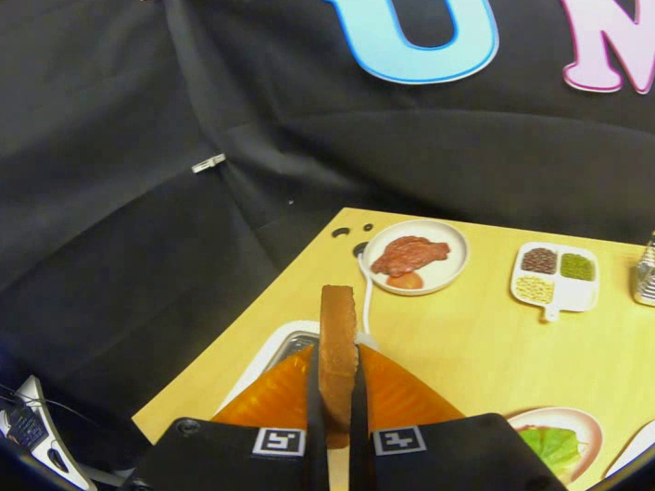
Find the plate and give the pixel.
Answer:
[586,424]

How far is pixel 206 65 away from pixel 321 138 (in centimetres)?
43.1

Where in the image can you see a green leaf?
[554, 446]

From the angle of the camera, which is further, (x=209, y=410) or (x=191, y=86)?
(x=191, y=86)

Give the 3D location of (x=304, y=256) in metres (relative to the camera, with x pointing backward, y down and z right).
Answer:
(-0.703, 0.029, -0.054)

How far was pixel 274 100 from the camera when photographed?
70.2 cm

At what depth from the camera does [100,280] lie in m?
0.612

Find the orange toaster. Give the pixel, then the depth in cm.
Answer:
(401,396), 9.6 cm

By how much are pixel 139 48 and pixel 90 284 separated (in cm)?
73.3

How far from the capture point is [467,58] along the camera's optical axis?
0.401 m

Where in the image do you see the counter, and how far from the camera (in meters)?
(481, 346), 0.379 meters

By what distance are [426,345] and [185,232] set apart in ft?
2.337

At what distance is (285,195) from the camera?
95.7 centimetres

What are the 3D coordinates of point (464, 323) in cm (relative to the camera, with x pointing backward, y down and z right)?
(-42.3, 14.2, 21.0)

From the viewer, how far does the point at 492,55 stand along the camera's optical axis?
0.369 metres

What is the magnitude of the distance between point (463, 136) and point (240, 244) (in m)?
0.754

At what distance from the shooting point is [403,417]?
0.271ft

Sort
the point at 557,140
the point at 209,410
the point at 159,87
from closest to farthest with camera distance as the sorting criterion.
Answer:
the point at 209,410, the point at 557,140, the point at 159,87

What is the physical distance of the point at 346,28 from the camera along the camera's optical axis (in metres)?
0.463

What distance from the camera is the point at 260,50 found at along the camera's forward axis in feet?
1.948

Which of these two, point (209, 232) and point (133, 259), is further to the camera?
point (209, 232)
